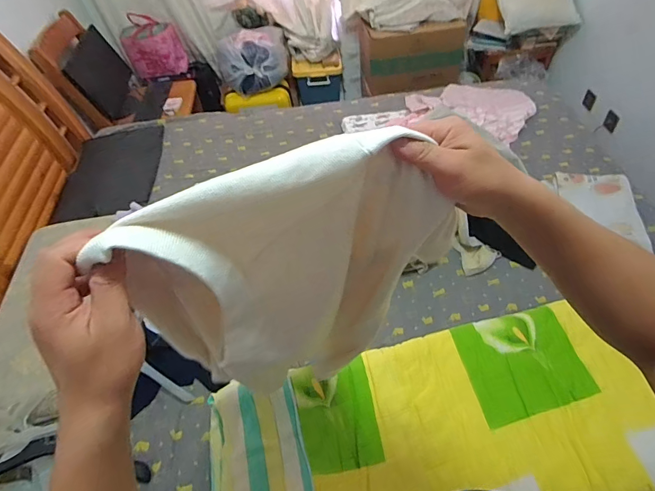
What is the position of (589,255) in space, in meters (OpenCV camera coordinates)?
(0.238, 0.009, 0.333)

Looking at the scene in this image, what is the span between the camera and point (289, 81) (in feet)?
8.585

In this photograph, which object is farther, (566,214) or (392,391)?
(392,391)

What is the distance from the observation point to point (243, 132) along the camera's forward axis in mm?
1955

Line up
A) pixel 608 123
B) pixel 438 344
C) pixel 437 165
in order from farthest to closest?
1. pixel 608 123
2. pixel 438 344
3. pixel 437 165

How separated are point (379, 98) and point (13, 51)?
1.577 metres

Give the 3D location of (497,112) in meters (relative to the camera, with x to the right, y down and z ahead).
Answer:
(0.837, -0.656, 1.836)

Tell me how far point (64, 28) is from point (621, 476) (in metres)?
3.019

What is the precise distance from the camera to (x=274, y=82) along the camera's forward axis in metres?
2.364

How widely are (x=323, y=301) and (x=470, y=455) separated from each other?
72.2cm

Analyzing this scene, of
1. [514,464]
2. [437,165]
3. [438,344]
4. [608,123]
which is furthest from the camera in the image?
[608,123]

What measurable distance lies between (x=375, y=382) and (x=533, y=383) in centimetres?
41.7

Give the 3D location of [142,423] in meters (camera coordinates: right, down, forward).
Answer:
(-0.512, 0.498, 1.151)

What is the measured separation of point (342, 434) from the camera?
3.164 ft

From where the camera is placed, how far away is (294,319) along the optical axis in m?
0.445

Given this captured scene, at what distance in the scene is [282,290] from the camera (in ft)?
1.305

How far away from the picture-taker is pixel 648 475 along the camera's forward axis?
0.797 meters

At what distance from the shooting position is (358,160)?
12.24 inches

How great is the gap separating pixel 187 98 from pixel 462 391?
8.039 ft

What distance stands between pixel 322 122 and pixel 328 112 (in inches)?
3.25

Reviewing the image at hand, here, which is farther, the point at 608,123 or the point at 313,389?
the point at 608,123

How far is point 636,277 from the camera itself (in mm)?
319

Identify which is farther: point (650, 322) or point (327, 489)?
point (327, 489)
